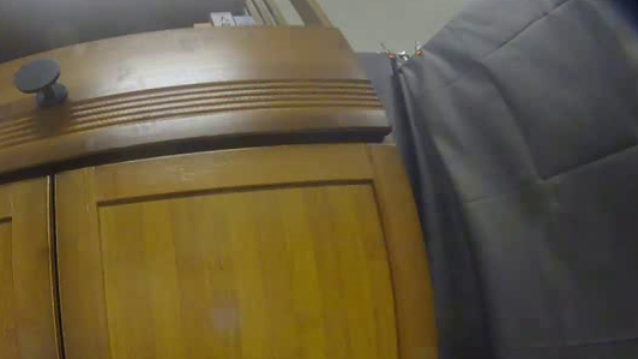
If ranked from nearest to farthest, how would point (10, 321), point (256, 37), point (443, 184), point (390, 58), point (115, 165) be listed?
point (10, 321) → point (115, 165) → point (256, 37) → point (443, 184) → point (390, 58)

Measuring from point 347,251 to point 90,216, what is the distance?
18.8 cm

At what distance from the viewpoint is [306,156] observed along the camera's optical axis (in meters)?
0.303

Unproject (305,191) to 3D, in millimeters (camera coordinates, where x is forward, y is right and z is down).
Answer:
(288, -10, 10)

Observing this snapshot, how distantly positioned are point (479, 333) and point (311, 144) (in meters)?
0.767

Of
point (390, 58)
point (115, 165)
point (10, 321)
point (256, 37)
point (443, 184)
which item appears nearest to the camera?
point (10, 321)

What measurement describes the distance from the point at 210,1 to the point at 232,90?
0.520 metres

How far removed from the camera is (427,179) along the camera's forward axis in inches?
43.90

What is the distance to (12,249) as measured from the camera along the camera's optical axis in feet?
0.677

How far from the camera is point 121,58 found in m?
0.311

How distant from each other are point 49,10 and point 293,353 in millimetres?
783

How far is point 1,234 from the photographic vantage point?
0.209m

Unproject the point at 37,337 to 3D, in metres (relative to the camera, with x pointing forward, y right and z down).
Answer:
(0.184, -0.185, 0.115)

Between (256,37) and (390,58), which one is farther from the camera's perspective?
(390,58)

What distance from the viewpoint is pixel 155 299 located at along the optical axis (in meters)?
0.223

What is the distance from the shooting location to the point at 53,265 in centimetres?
21.1

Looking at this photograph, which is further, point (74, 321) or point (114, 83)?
point (114, 83)

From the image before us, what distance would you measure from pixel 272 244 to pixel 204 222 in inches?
1.99

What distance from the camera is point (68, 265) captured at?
8.45 inches

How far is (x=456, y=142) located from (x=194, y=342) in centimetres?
96.8

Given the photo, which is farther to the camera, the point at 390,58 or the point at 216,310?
the point at 390,58

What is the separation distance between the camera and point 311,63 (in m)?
0.362

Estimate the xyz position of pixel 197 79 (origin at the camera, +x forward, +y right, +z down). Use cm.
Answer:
(31.6, -9.5, -10.1)
